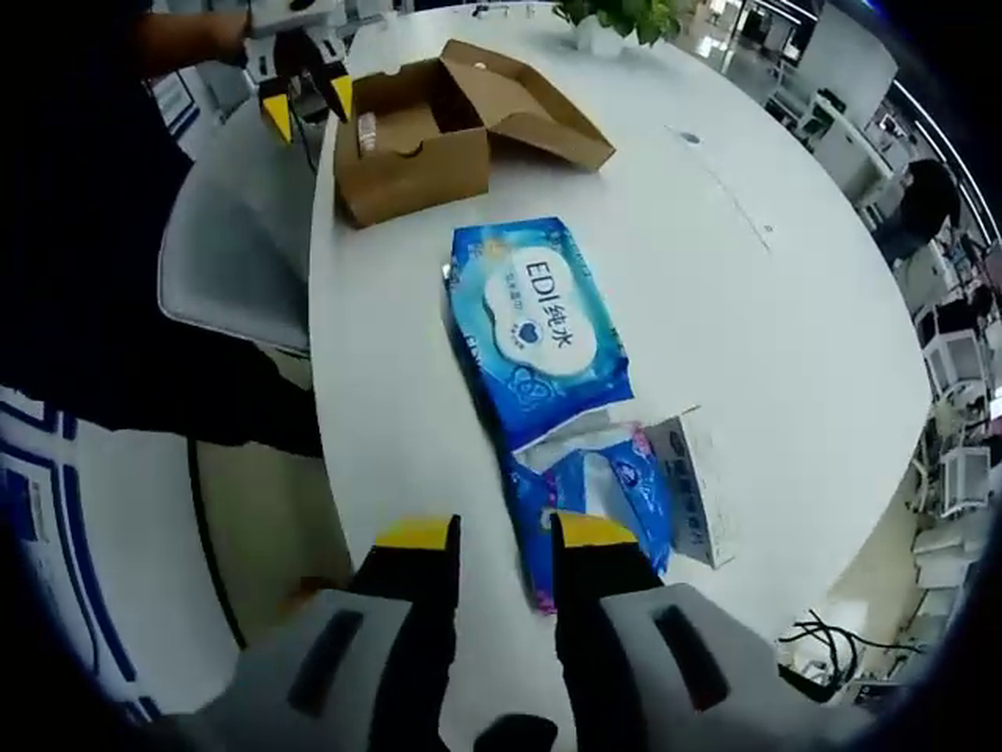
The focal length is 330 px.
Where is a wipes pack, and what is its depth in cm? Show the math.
Pixel: (540, 337)
Opposite edges: (467, 348), (599, 295)
Apparent size = sqrt((599 - 467)**2 + (348 - 295)**2) = 142 px
True size ~ 11.2 cm
Depth = focal length * true size / apparent size = 330 * 11.2 / 142 = 26.0 cm
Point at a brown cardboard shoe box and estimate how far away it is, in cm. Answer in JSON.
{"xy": [436, 110], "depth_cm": 40.3}
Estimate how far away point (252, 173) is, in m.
0.292
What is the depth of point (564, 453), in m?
0.210
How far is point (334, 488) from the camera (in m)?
0.244
